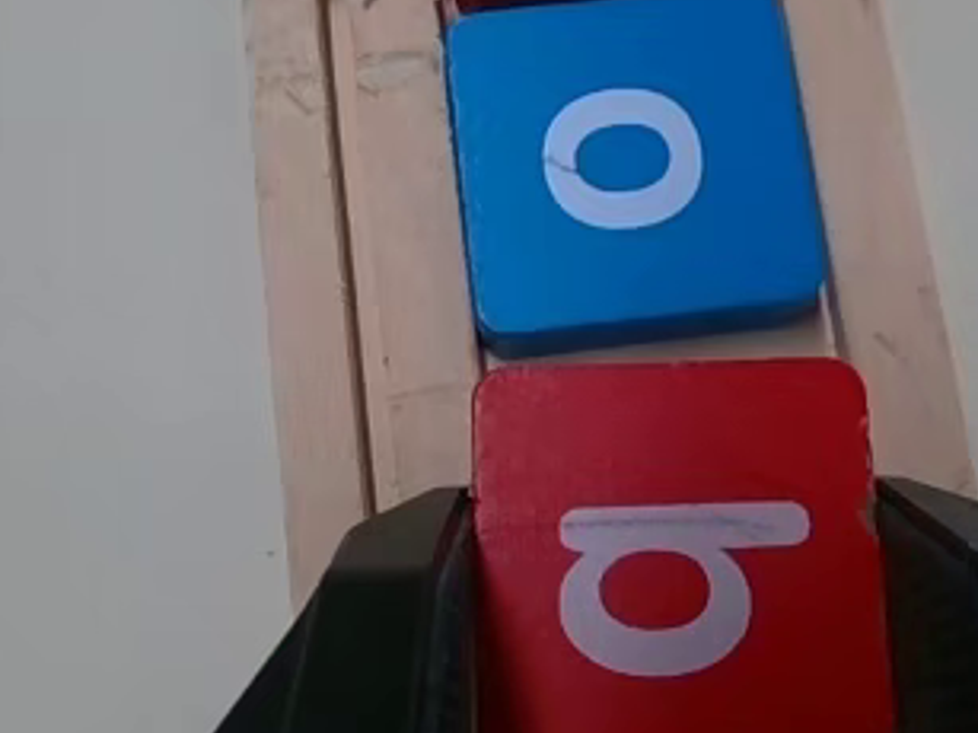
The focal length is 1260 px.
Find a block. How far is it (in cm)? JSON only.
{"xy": [676, 549], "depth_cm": 9.4}
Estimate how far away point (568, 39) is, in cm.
11.6
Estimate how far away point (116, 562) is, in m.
0.12
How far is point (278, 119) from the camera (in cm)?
12.0
